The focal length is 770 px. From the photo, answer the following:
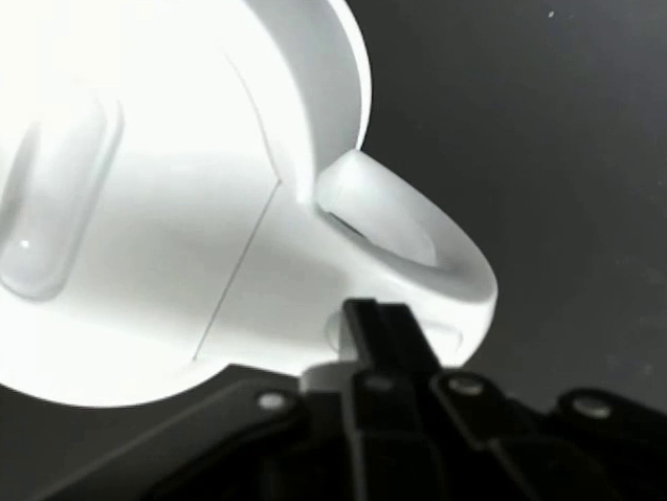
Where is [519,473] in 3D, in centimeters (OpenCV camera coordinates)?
(2.3, 2.8, 10.0)

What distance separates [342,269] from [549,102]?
18.6 cm

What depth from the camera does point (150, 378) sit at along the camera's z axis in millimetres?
191

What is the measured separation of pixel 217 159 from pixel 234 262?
25 mm

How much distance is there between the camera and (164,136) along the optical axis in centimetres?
17.1

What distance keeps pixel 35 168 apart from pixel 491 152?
0.224 meters

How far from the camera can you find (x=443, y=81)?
1.116ft

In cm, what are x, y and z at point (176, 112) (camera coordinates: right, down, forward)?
(-3.5, -3.1, 17.0)

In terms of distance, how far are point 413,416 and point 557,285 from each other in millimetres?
262

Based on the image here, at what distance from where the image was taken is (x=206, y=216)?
0.177 m

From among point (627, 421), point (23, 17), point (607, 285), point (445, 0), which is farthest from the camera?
point (607, 285)

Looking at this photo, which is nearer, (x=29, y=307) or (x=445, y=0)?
(x=29, y=307)

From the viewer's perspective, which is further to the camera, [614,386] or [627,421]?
[614,386]

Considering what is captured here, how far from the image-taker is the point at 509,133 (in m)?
0.345

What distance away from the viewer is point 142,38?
16.6 cm

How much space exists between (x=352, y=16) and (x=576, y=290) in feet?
0.523

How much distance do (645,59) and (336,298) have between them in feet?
0.682

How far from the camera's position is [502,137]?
0.346 meters

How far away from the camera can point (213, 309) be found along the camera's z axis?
0.606 ft

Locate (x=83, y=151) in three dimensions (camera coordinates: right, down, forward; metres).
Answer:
(-0.058, -0.023, 0.172)

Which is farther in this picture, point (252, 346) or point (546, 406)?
point (546, 406)

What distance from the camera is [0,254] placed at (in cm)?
18.0

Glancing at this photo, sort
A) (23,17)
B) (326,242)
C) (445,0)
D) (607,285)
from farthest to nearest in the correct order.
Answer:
(607,285), (445,0), (326,242), (23,17)
